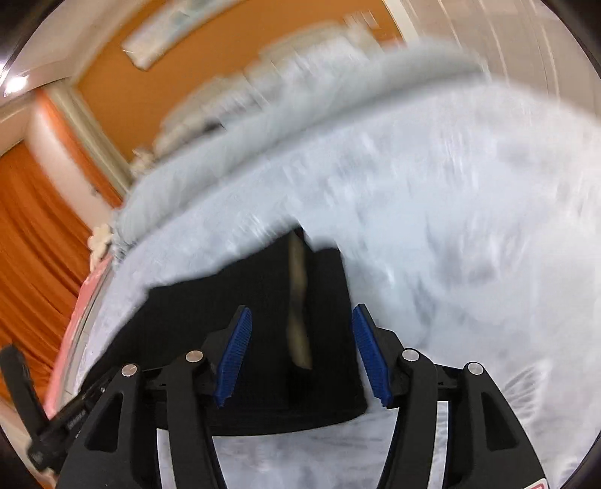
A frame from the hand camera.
Comparing the spot at pixel x=285, y=386 with the spot at pixel x=411, y=137, the nearer to the camera is the spot at pixel x=285, y=386.
Measured from the camera, the spot at pixel x=406, y=263 is 0.19 meters away.
The segment joining the spot at pixel x=285, y=341 and the spot at pixel x=261, y=214 has a length of 0.28 meters.
